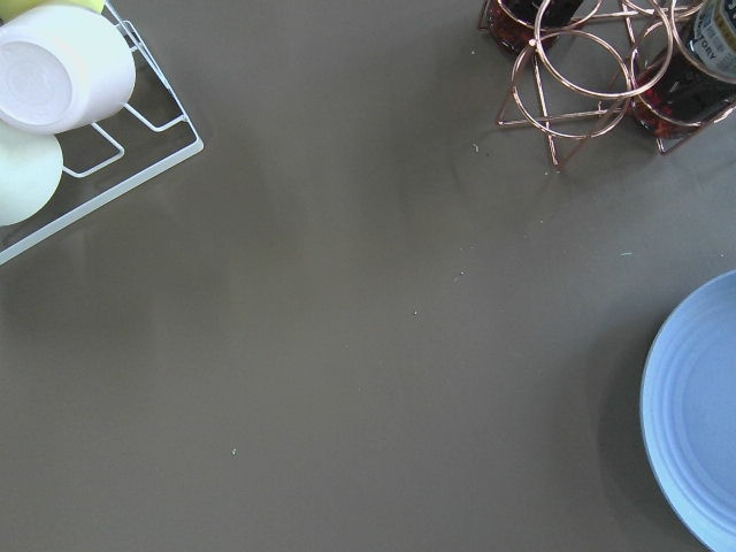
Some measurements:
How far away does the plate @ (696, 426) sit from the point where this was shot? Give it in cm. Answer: 40.1 cm
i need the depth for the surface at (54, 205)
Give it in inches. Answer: 17.5 in
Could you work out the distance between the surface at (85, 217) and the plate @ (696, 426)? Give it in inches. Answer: 20.0 in
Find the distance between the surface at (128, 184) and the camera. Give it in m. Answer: 0.444 m
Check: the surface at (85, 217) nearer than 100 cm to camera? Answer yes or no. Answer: yes
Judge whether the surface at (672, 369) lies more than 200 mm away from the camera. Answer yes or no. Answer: yes
